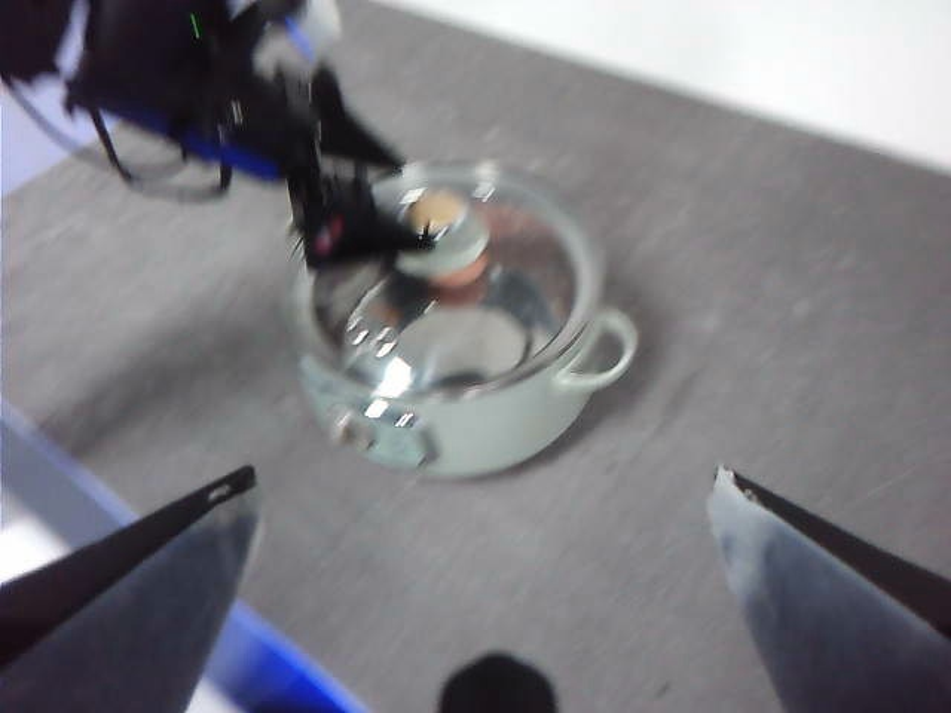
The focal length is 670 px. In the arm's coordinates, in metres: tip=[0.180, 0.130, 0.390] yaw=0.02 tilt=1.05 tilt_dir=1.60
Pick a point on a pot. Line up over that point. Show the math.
Pot: at (450, 357)
Where the gripper would land: below the image
Offset right in the image ≈ -0.032 m
Offset up in the image ≈ 0.295 m
Image right, in the arm's axes = (cos(yaw), sin(yaw)) = (cos(0.02), sin(0.02)) = (1.000, 0.020)
Image up, in the arm's axes = (-sin(yaw), cos(yaw)) = (-0.020, 1.000)
Move = offset right × image right + offset up × image up = -0.032 × (1.000, 0.020) + 0.295 × (-0.020, 1.000) = (-0.038, 0.294) m
New position = tip + move = (0.180, 0.130) + (-0.038, 0.294) = (0.142, 0.424) m
Distance to move = √((-0.038)² + 0.294²) = 0.296 m
Lined up before the move (within 0.02 m)? 0.296 ≥ 0.02, so no
